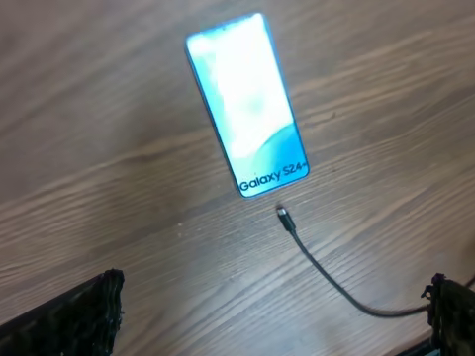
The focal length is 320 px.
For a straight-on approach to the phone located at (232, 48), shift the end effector 4.2 centimetres to the left and 5.1 centimetres up.
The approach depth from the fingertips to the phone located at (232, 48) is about 23.3 centimetres.
